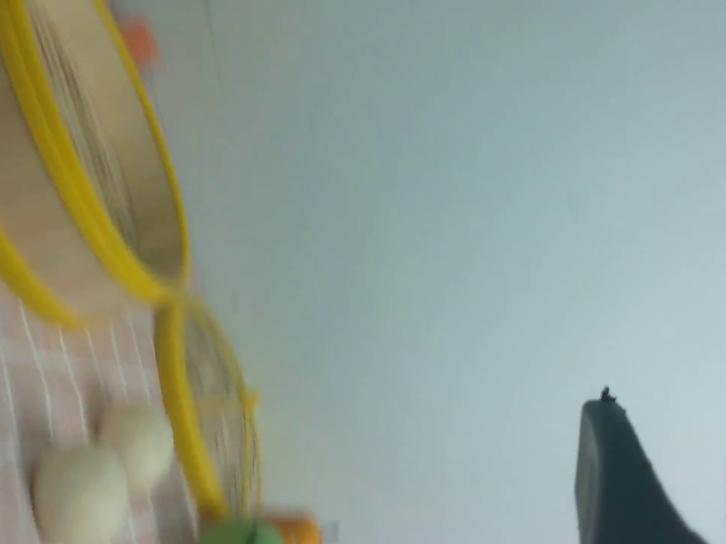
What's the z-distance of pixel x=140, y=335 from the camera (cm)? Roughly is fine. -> 64 centimetres.
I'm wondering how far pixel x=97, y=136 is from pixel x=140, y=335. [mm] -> 190 millimetres.
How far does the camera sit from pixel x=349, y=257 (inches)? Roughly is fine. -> 29 inches.
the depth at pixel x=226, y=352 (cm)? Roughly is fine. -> 76 centimetres.
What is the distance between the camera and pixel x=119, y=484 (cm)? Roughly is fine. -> 40 centimetres.
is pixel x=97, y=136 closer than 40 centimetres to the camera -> No.
